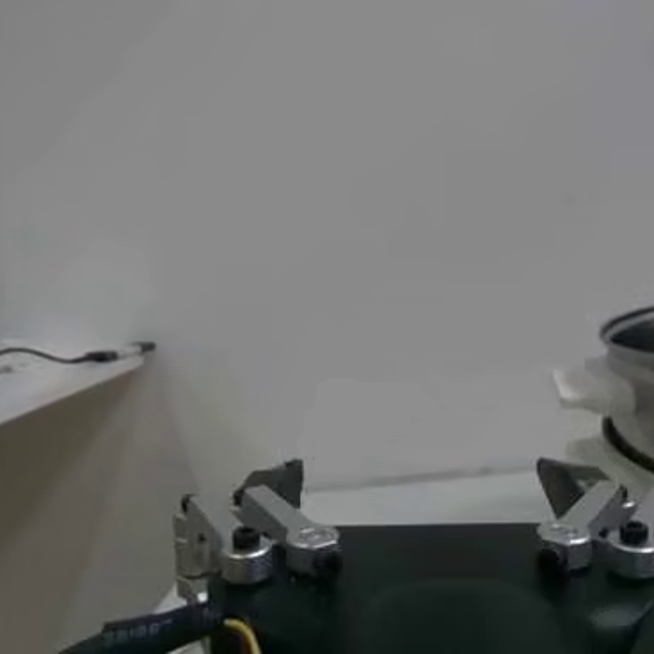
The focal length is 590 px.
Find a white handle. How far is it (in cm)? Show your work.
Location: (592, 390)
Edges: (560, 402), (624, 381)
Apparent span = √((624 - 560)² + (402 - 381)²) = 67 px
True span ≈ 4.2 cm
Depth = focal length × true span / apparent span = 590 × 4.2 / 67 = 37.0 cm
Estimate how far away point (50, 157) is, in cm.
74.1
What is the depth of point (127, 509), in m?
0.804
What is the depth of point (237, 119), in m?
0.713
